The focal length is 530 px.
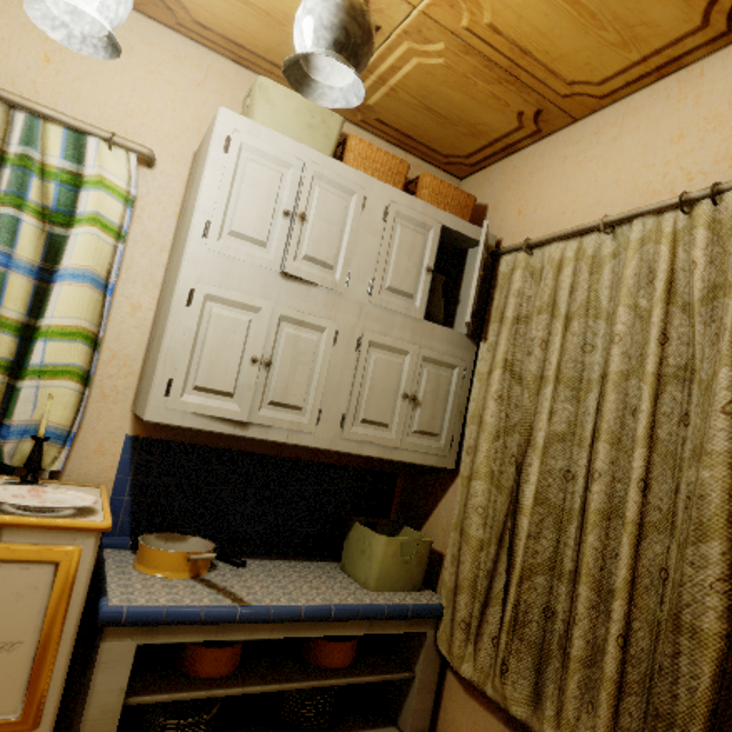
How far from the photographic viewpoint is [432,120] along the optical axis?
251 cm

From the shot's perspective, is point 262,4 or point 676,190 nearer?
point 676,190

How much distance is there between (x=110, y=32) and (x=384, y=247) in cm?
112

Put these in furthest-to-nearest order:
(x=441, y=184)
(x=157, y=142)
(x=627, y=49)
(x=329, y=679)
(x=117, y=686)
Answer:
1. (x=441, y=184)
2. (x=157, y=142)
3. (x=329, y=679)
4. (x=627, y=49)
5. (x=117, y=686)

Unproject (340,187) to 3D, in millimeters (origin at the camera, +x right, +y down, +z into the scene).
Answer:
(-85, -696, 2138)

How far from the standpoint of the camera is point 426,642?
213 cm

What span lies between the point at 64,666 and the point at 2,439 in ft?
2.70

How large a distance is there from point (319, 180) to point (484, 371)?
1.01m

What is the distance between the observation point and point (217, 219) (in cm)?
194

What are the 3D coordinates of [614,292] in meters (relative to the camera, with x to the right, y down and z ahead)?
(0.87, -0.25, 1.79)

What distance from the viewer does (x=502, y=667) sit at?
67.1 inches

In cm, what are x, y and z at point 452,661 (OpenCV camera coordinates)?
(35, 115, 202)

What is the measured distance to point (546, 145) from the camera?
2.40 metres

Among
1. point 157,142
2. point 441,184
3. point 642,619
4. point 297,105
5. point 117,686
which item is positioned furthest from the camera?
point 441,184

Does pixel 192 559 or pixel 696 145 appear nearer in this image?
pixel 696 145

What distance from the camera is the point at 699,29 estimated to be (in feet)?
5.40

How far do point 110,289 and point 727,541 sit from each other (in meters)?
2.21

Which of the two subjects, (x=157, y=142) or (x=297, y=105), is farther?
(x=157, y=142)

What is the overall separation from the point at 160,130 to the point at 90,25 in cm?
86

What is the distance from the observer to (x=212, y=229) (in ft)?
6.34

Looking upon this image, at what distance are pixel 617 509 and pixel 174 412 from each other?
4.86ft

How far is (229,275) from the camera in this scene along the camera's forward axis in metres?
1.96

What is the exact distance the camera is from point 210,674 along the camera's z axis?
1.88m
